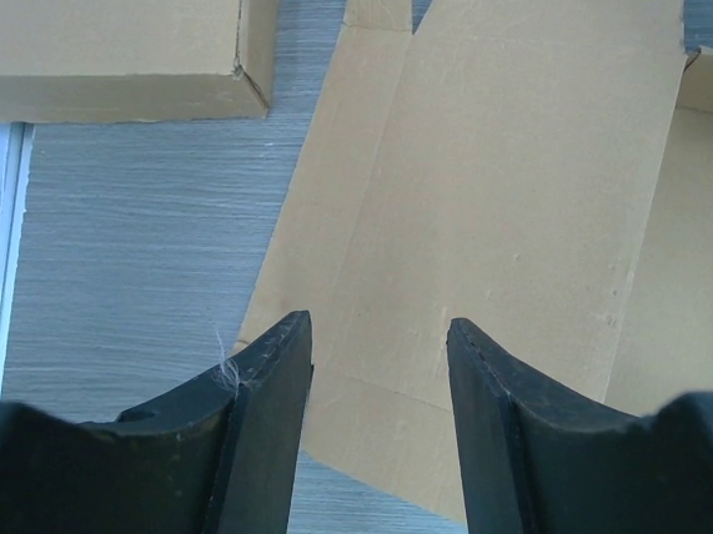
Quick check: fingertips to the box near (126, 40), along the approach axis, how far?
23.7 centimeters
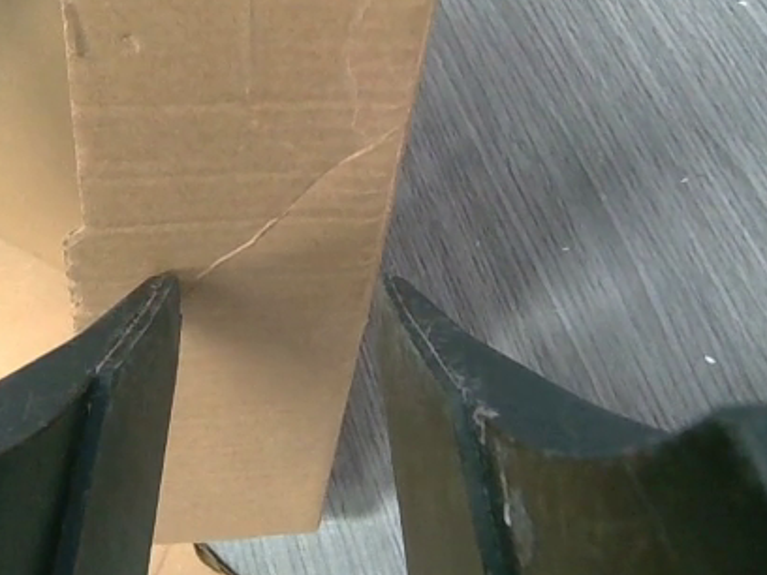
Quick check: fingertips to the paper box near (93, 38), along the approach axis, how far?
1.2 centimeters
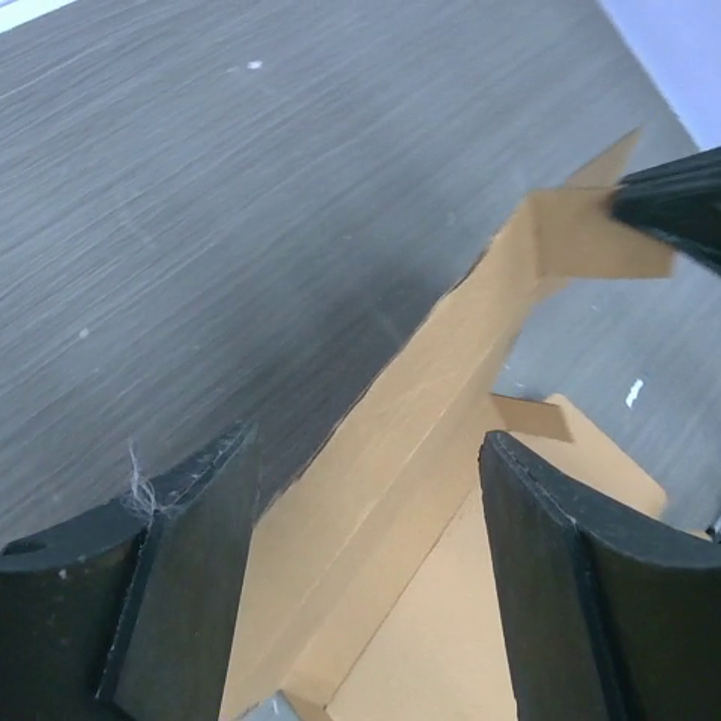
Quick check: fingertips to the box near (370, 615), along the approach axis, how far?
5.4 centimeters
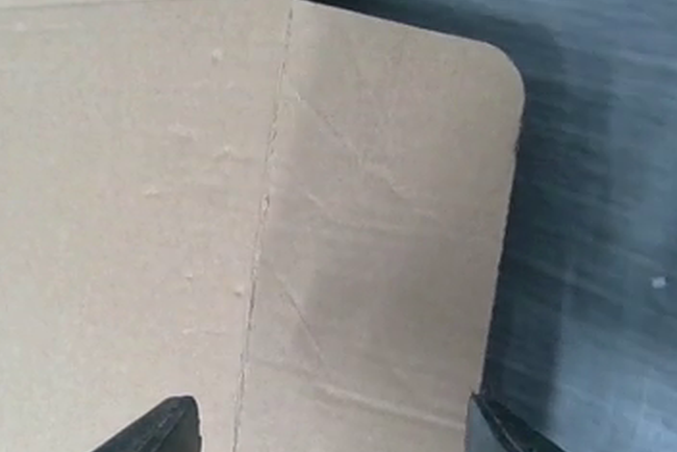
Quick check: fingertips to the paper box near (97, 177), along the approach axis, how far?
8.5 centimeters
